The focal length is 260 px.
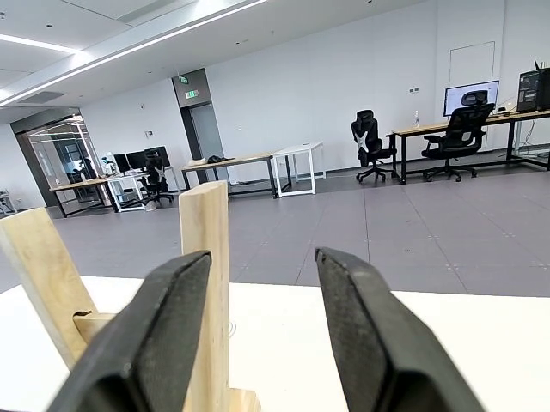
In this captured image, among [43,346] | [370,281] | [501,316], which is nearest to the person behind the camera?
[370,281]

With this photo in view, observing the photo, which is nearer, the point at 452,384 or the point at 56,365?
the point at 452,384

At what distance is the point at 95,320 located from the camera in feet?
0.71

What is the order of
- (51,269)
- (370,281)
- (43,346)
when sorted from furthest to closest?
(43,346) > (51,269) > (370,281)

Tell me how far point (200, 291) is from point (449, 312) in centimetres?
35.8

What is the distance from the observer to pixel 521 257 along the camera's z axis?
147.4cm

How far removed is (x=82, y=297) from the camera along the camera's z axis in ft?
0.76

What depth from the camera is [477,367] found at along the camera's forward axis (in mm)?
260

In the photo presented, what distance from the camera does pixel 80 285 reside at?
0.763ft

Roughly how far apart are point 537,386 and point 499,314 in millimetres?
98

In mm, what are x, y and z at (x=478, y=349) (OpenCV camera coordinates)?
(222, 128, 276)

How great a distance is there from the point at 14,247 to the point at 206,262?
0.20m

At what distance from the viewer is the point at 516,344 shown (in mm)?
271

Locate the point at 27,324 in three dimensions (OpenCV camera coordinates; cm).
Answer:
(-46.8, 18.4, 49.5)

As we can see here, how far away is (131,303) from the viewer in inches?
2.58

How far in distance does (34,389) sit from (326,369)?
0.39m

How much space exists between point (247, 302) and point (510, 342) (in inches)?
13.00

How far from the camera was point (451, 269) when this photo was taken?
4.943 feet

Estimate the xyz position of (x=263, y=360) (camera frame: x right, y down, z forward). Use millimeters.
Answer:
(-8, 161, 319)

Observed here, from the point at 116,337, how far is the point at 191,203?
80 millimetres

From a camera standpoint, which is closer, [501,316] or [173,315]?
[173,315]

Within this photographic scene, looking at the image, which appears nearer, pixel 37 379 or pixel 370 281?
pixel 370 281

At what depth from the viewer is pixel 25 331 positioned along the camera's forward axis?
472 mm
